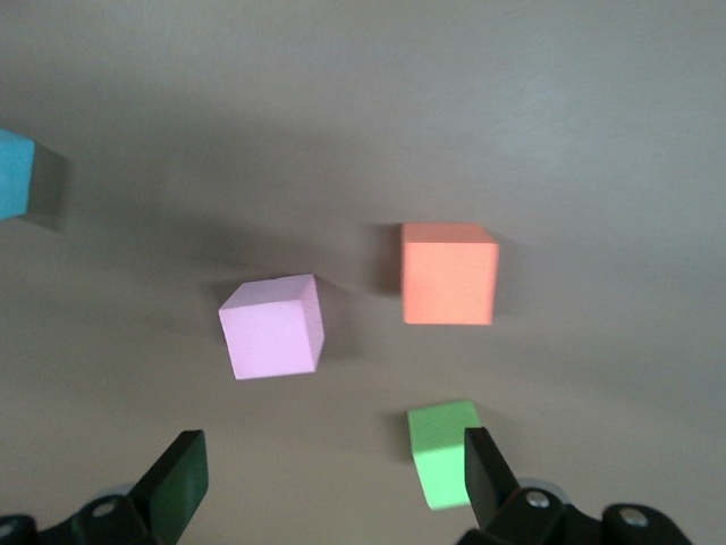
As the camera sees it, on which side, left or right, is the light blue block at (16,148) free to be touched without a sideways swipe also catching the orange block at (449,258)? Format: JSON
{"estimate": "left"}

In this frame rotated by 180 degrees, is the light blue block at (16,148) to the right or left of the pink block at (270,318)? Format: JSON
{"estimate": "right"}

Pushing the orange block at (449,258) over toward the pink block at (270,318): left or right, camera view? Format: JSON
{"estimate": "left"}

